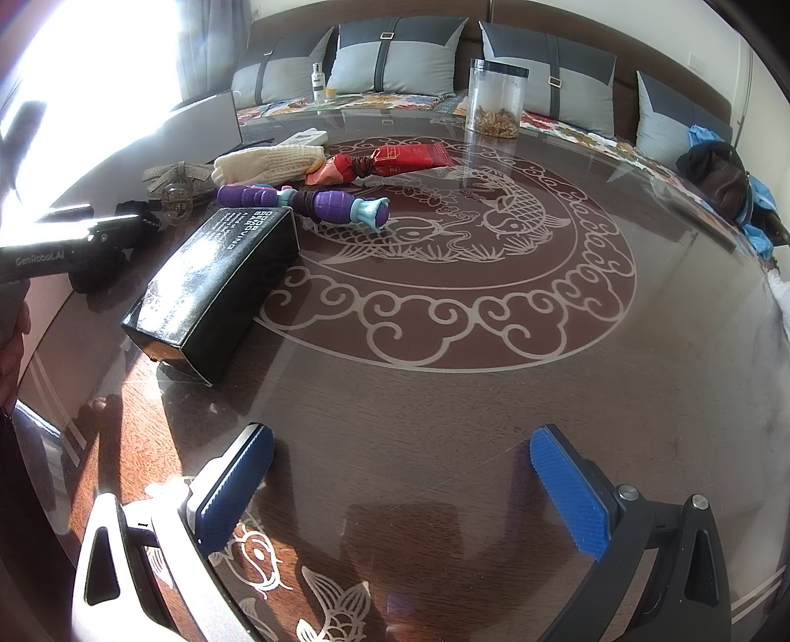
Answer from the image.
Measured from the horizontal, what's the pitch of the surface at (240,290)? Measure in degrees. about 89 degrees
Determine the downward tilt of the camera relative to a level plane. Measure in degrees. about 51 degrees
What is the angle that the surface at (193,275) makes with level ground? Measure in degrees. about 1 degree
